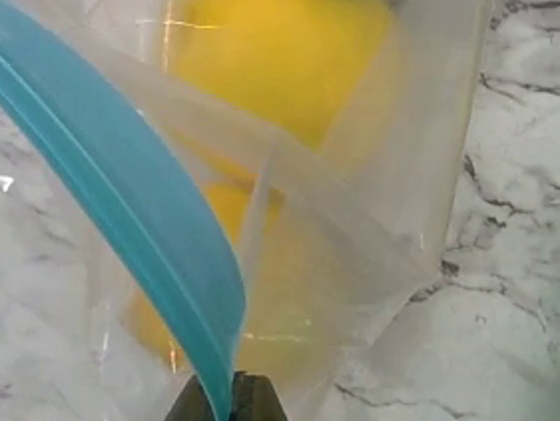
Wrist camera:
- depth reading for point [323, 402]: 11.8 inches
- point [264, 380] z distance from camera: 5.3 inches
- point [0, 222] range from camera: 13.5 inches
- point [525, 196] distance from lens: 10.8 inches
